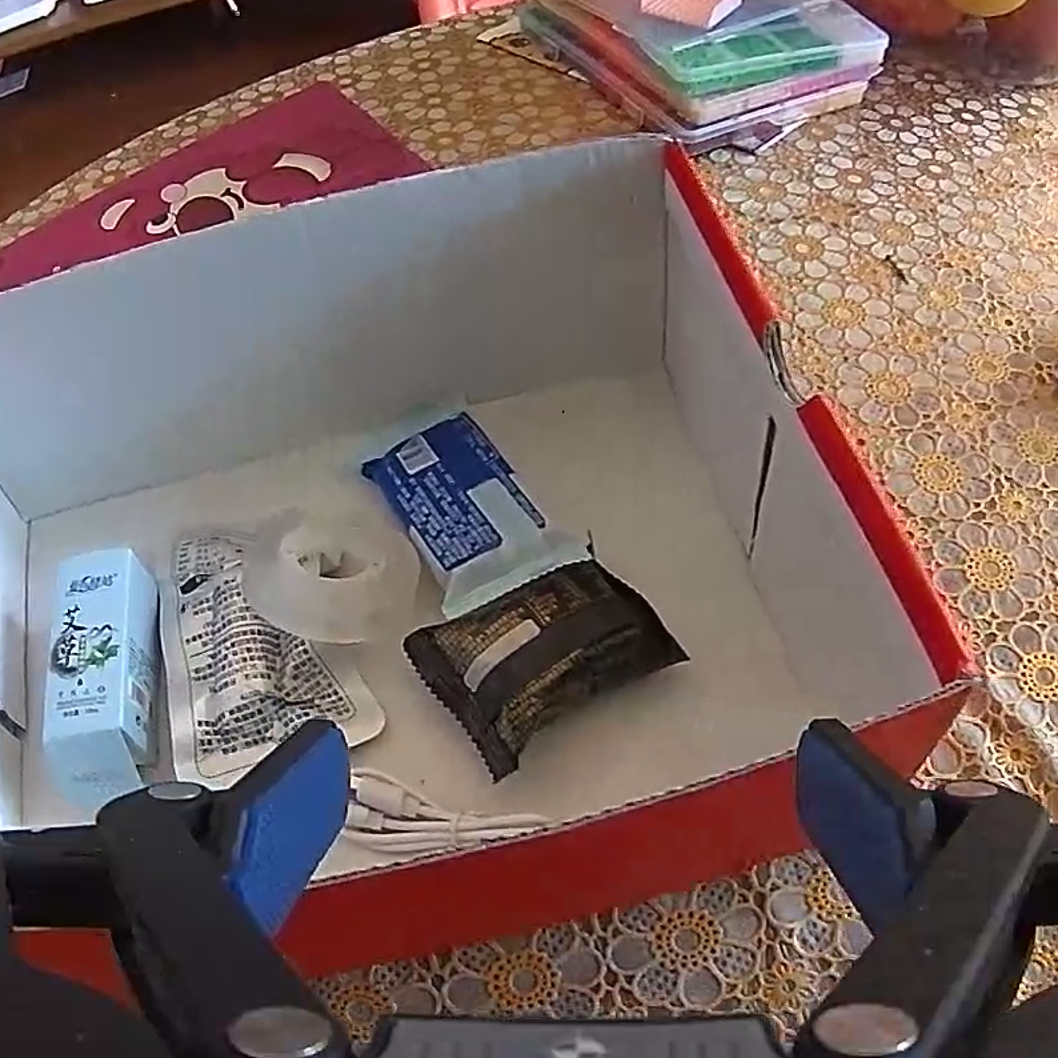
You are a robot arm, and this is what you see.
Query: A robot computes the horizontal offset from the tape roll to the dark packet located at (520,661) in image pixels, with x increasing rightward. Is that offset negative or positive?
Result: positive
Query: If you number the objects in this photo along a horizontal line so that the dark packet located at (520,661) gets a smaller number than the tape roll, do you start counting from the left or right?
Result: right
